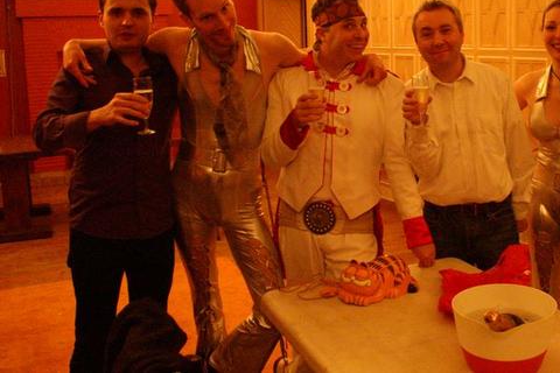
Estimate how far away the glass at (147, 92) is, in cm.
205.0
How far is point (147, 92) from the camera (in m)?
2.021
